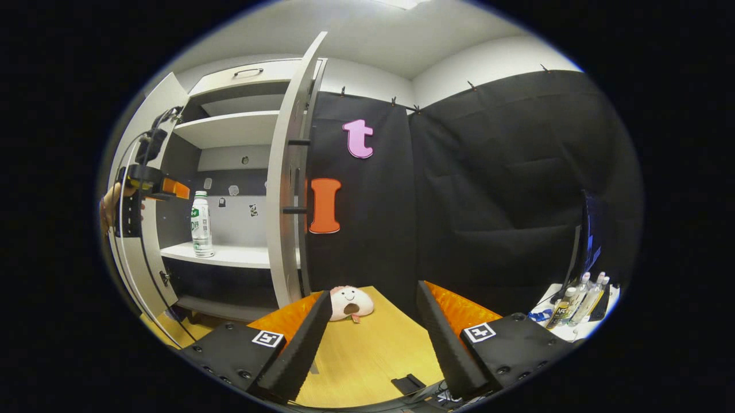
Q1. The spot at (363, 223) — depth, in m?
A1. 1.074 m

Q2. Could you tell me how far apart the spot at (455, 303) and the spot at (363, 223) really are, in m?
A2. 0.979 m

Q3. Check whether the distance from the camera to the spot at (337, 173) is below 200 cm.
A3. Yes

